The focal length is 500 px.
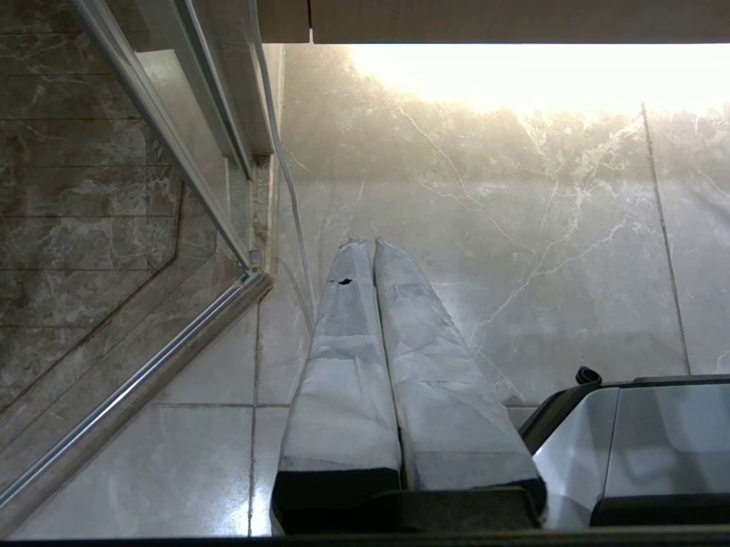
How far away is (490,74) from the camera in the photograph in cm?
72.2

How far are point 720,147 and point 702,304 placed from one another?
220mm

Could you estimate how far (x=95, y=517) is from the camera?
54.6cm

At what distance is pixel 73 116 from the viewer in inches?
26.25

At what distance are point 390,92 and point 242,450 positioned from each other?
52.6 cm

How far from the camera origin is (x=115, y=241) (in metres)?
0.627

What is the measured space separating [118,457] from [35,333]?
18.6cm

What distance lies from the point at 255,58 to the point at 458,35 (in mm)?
204

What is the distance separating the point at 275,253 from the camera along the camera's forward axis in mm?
650

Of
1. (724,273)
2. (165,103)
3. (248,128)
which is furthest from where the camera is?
(724,273)

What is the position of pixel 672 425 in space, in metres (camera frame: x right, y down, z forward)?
(0.234, 0.117, 0.396)

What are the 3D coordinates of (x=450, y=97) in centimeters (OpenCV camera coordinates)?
(11.7, -24.9, 71.5)

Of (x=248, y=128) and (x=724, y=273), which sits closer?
(x=248, y=128)

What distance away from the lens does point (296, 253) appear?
2.153ft

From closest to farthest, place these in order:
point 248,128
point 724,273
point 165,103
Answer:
point 165,103 → point 248,128 → point 724,273

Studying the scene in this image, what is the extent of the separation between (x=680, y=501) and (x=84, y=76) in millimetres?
841

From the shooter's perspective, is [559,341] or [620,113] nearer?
[559,341]

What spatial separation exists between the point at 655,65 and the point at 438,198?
36.2 centimetres

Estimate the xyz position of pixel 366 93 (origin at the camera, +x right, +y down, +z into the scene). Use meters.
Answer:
(-0.001, -0.259, 0.716)

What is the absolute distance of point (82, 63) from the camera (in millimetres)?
685

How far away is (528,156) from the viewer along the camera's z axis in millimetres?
693

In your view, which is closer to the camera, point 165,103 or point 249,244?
point 165,103

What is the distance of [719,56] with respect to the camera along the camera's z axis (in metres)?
0.725
